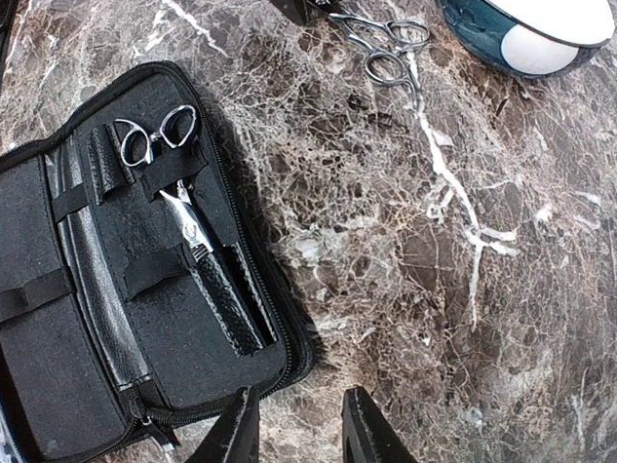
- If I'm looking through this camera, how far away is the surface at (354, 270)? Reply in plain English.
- It's about 16.7 centimeters away.
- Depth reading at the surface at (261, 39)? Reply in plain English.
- About 19.5 centimeters from the camera.
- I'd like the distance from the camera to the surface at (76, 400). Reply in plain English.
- About 15.0 centimeters.
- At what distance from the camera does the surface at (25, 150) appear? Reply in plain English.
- It's 17.9 centimeters away.
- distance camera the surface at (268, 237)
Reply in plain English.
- The camera is 17.4 centimeters from the surface at (268, 237).
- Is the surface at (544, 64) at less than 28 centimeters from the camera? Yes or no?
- Yes
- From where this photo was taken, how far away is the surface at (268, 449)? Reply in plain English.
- 15.6 centimeters, roughly.
